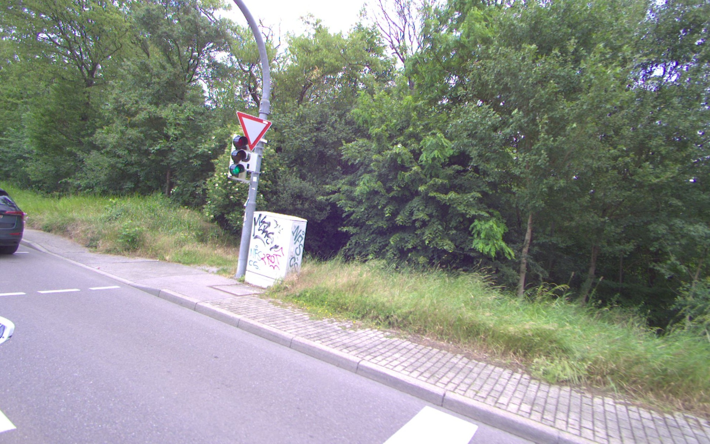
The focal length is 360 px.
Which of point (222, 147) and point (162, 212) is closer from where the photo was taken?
point (162, 212)

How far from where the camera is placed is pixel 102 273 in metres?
7.40

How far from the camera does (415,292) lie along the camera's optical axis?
257 inches

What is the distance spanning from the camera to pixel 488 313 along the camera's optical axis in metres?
5.88

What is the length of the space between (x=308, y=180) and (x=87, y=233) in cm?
680

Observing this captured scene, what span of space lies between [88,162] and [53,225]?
6.67 m

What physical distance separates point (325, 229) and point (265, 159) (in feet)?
11.2

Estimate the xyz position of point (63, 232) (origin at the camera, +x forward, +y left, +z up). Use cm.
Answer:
(1112, 895, -1)

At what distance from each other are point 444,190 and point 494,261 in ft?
7.27

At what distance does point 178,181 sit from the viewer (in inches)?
576

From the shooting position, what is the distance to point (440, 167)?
10587 mm

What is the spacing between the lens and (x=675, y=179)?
8.18 meters

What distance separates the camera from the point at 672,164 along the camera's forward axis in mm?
7489

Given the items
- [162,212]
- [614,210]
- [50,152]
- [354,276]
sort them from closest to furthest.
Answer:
[354,276], [614,210], [162,212], [50,152]

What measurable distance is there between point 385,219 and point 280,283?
14.5 ft

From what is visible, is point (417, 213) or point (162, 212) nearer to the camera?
point (417, 213)

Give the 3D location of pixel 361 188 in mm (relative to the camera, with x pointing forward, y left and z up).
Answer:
(10312, -151, 1167)

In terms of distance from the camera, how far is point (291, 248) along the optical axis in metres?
7.26

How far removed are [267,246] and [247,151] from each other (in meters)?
2.08

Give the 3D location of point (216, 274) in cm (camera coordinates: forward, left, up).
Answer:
(845, 325, -95)

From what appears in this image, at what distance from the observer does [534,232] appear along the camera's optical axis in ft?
30.6

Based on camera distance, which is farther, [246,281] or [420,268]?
[420,268]

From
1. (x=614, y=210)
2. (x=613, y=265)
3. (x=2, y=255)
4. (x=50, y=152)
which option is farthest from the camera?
(x=50, y=152)
